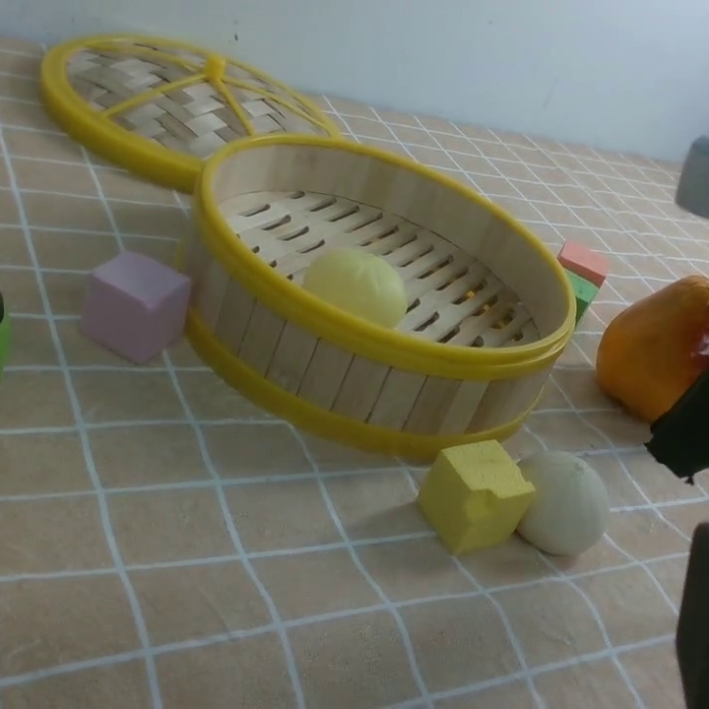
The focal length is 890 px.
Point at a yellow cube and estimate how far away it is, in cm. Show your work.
Position in the image: (475, 493)
Opposite edges: (440, 451), (508, 539)
Size in the image = √((508 − 440)² + (539 − 451)²) = 111 px
Physical size ≈ 5.2 cm
Distance = focal length × physical size / size in the image = 890 × 5.2 / 111 = 41.7 cm
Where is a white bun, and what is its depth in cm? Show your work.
Position in the image: (566, 502)
Opposite edges: (562, 556), (565, 452)
Size in the image = √((565 − 562)² + (556 − 452)²) = 104 px
Physical size ≈ 4.8 cm
Distance = focal length × physical size / size in the image = 890 × 4.8 / 104 = 41.1 cm
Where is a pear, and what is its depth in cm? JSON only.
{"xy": [660, 344], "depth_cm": 52.4}
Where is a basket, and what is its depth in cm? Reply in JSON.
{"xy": [378, 341], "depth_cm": 40.1}
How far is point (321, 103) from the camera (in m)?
0.80
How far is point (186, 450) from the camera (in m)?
0.39
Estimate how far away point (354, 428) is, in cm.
42.9
